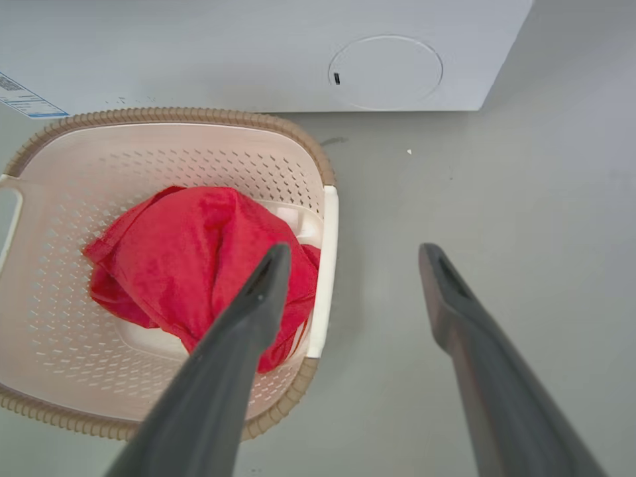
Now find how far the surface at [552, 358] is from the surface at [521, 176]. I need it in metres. Estimated: 0.211 m.
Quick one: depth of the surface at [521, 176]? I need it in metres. The depth is 0.376 m.
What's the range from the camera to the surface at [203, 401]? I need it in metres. Estimated at 0.070 m.
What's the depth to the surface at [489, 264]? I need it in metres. Roughly 0.361 m from the viewpoint.
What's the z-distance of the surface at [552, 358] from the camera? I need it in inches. Close to 12.7 in.
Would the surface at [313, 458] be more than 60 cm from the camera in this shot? no
